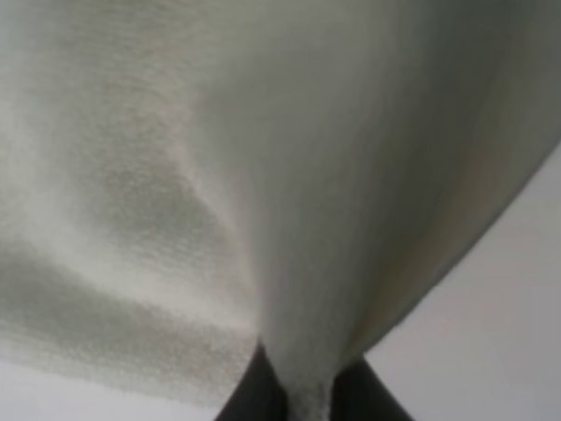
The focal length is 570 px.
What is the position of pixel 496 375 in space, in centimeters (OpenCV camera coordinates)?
(6.0, 4.6, 16.2)

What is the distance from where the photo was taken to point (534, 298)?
0.483 feet

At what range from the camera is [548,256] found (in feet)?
0.459

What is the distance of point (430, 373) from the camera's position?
0.161 m

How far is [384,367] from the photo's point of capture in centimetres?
15.9

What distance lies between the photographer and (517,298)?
5.79 inches

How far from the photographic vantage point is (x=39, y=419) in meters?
0.165

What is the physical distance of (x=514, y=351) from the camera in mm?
157

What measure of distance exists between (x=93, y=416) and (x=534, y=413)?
0.420ft

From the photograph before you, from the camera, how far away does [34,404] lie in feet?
0.530

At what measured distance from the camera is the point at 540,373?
161 mm

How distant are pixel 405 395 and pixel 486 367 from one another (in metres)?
0.024

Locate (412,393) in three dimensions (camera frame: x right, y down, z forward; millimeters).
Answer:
(38, 53, 165)

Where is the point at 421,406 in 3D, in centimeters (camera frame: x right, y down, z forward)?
(4.1, 5.7, 16.8)
